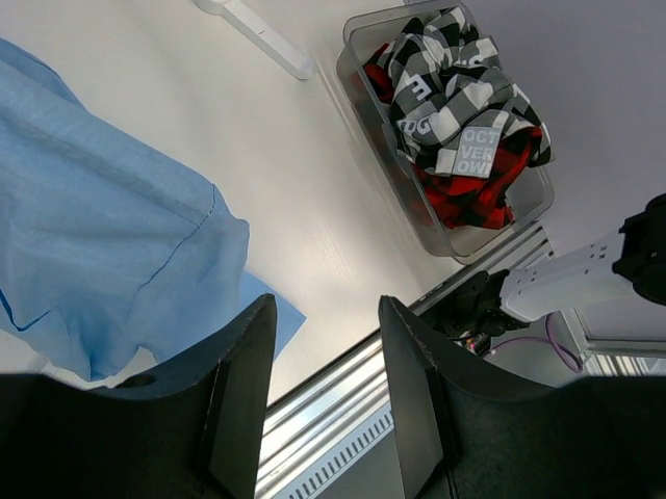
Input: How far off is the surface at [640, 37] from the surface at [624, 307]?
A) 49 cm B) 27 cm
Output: A)
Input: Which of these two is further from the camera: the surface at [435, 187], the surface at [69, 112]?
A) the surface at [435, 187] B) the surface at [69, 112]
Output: A)
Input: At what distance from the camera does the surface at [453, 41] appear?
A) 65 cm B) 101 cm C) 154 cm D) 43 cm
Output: A)
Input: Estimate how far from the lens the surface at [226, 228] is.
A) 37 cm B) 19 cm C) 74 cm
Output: B)
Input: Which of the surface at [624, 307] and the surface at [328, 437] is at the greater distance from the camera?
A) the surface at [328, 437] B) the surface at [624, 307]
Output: B)
